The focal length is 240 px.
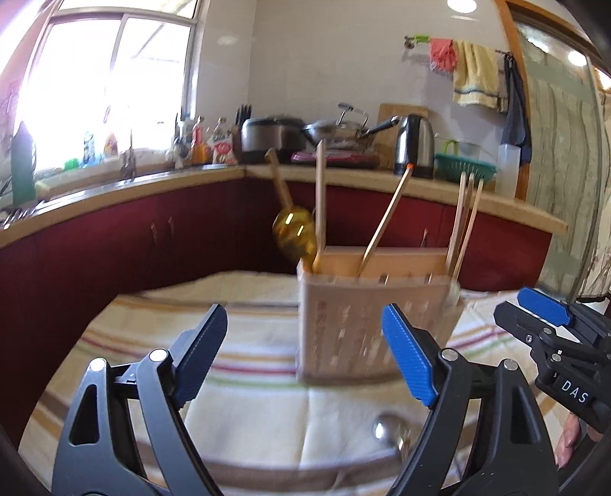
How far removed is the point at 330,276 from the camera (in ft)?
0.766

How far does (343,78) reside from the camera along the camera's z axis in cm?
104.8

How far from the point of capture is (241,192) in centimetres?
87.5

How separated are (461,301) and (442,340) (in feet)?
0.169

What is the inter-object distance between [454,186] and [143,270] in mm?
1005

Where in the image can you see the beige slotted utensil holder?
[376,317]

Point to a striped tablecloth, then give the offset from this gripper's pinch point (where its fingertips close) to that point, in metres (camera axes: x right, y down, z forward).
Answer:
(145, 336), offset (-0.236, 0.099, 0.140)

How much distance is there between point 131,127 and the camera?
0.734 metres

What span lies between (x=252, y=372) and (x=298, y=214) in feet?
0.624

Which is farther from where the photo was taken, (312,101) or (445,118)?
(312,101)

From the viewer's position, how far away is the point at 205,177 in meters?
0.707

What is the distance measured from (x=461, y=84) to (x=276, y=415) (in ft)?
4.211

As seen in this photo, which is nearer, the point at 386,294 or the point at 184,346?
the point at 184,346

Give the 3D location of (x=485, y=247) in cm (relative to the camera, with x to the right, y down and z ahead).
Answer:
(50.3, 0.4, 51.4)

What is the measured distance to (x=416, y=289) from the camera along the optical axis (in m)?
0.179

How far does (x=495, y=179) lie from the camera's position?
0.736 metres

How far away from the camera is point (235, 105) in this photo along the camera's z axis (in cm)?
135.5

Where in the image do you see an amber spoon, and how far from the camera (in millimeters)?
[294, 229], 208 millimeters

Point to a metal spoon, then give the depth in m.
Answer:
[390,429], 0.166 m

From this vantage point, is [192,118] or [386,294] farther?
[192,118]

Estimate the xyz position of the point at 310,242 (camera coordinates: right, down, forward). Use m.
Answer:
(0.005, -0.003, 0.212)

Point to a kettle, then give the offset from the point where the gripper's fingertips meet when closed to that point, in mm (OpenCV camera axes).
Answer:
(414,147), offset (355, -355, 525)
